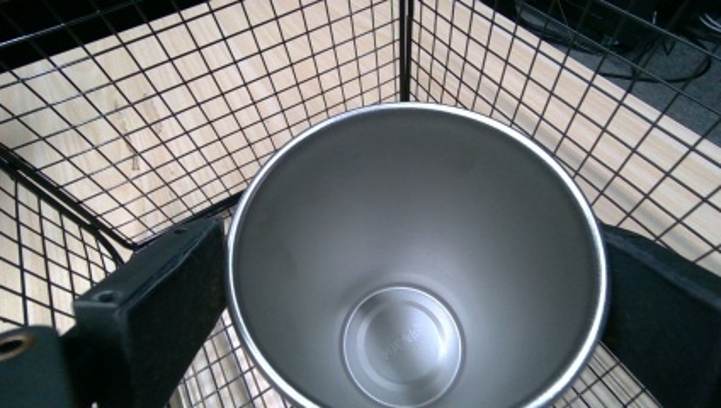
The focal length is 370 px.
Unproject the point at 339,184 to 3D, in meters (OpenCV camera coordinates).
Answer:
(-0.006, -0.005, 0.100)

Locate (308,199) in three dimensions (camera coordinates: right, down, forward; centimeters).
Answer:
(-1.3, -0.1, 9.6)

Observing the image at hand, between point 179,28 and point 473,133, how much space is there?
0.387 metres

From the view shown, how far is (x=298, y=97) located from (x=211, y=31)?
14.8 cm

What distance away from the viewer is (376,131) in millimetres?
95

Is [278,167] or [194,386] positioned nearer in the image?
[278,167]

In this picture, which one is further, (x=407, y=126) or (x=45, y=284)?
(x=45, y=284)

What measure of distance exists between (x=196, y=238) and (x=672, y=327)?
3.34 inches

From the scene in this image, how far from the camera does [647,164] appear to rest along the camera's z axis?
0.762 feet

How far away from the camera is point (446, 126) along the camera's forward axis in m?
0.093

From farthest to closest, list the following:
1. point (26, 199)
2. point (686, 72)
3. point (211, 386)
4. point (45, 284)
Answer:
point (686, 72) → point (26, 199) → point (45, 284) → point (211, 386)

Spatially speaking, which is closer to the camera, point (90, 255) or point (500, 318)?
point (500, 318)

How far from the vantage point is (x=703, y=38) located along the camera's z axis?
1.293 meters

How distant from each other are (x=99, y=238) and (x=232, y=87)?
0.167 meters

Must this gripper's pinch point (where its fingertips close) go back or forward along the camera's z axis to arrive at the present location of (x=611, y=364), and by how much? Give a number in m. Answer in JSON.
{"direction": "forward", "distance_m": 0.060}

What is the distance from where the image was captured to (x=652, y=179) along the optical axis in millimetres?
226

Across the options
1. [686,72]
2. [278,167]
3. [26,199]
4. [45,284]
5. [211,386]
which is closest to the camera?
[278,167]

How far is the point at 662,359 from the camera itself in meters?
0.063

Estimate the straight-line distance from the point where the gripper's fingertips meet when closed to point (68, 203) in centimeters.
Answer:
16.9

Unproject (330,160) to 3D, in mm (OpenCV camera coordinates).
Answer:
(-7, -11, 95)

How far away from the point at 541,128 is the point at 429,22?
0.514 feet

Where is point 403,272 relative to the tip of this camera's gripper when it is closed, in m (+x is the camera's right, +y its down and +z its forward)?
(0.006, 0.016, 0.010)

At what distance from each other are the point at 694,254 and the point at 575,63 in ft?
0.546

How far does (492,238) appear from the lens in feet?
0.324

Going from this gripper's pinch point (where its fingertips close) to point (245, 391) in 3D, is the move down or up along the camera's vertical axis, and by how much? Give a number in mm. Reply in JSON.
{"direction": "down", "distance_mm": 85}

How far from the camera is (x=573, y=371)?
0.215 feet

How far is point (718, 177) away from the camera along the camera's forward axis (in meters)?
0.223
